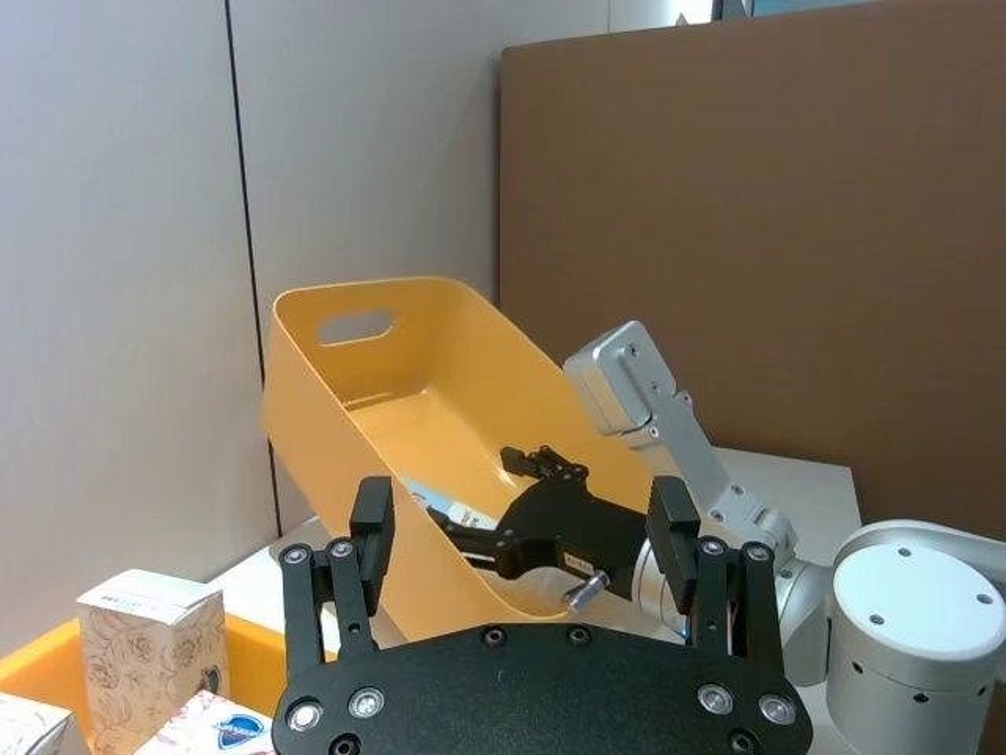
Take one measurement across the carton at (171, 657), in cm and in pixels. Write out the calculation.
Actual span ≈ 7.2 cm
Edges: (83, 666), (226, 652)
Span in the image = √((226 − 83)² + (666 − 652)²) = 144 px
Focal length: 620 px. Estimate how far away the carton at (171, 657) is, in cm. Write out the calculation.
Depth = focal length × actual span ÷ span in the image = 620 × 7.2 ÷ 144 = 31.0 cm
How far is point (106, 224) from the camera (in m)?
0.399
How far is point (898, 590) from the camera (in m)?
0.247
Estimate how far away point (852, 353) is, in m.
0.718
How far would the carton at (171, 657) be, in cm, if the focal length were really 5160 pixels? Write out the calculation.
Depth = focal length × actual span ÷ span in the image = 5160 × 7.2 ÷ 144 = 258.0 cm
